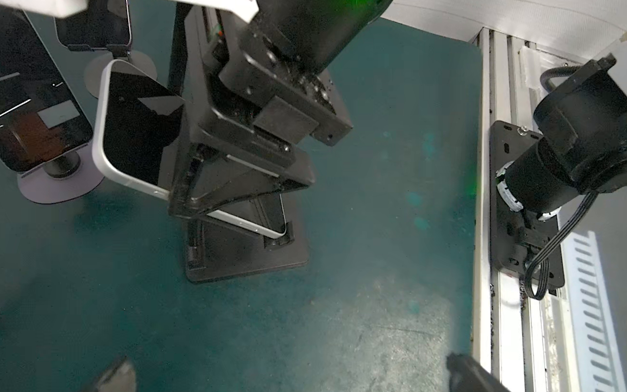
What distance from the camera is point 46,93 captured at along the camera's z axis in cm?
24.3

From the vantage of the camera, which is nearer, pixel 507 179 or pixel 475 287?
pixel 475 287

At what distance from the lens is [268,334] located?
0.277 m

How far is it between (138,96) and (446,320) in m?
0.304

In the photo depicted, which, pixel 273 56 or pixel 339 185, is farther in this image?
pixel 339 185

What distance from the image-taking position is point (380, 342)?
29.1 cm

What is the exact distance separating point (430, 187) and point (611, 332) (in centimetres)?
20.6

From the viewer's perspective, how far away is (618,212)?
0.407m

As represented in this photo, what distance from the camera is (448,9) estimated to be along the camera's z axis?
549 millimetres

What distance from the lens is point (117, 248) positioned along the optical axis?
0.942ft

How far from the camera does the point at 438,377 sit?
28.6 cm

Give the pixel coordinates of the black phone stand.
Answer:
(250, 259)

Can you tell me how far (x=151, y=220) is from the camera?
0.306 m

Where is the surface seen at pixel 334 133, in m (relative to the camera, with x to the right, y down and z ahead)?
(0.009, -0.026, 0.144)

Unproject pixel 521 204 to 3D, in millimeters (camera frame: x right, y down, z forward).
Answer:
(220, 8, 362)

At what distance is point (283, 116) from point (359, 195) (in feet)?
0.791

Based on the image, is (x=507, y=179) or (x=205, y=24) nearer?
(x=205, y=24)

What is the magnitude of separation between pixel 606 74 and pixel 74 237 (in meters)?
0.475
